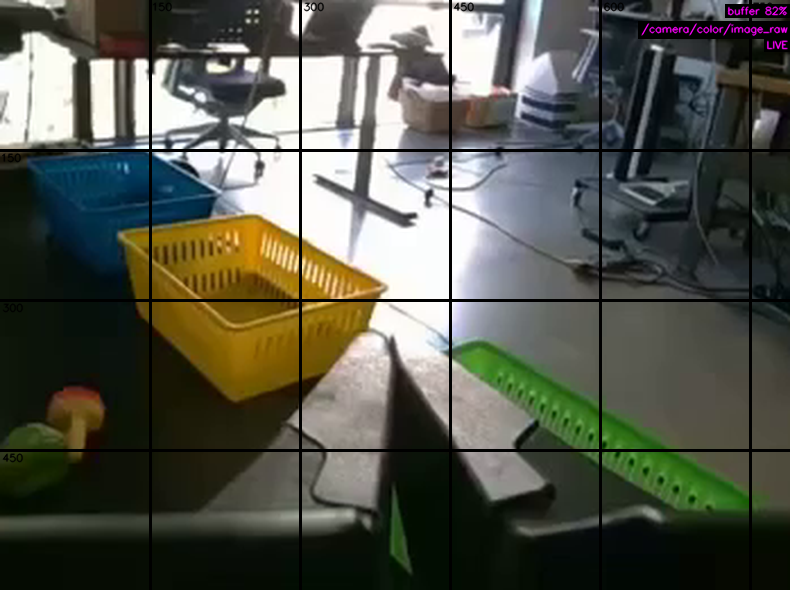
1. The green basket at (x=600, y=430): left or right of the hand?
right
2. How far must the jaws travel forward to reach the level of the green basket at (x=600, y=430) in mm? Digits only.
191
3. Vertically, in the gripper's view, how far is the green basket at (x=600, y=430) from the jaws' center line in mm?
down: 144
